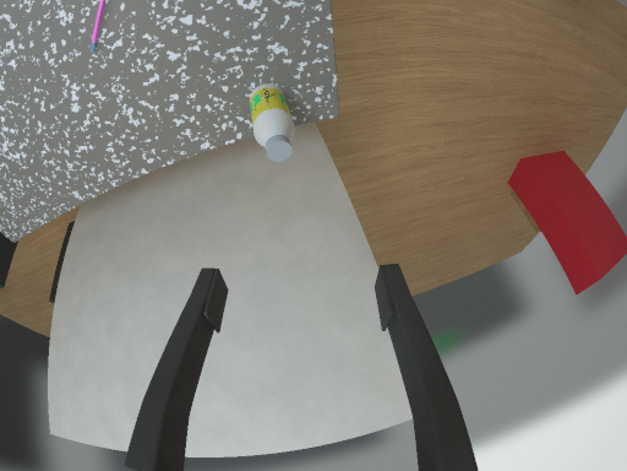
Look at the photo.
From the camera's viewpoint, the farther of the point at [353, 263] and the pencil at [97, 26] is the point at [353, 263].
The depth at the point at [61, 141] is 29.6 cm.
In the comparison between the point at [330, 390] and the bottle at [272, 122], the closer to the camera is the bottle at [272, 122].
Between the pencil at [97, 26] and the point at [38, 199], the distance is 39.8 cm.
Between the point at [393, 194] and the point at [325, 259], the one lying at greater depth is the point at [393, 194].
The point at [38, 199] has a depth from the camera of 35.4 cm.
The estimated depth of the point at [259, 37] from the camera is 29.0 cm.
Measured point to point, the point at [61, 141] and the bottle at [272, 122] are 38.3 cm apart.
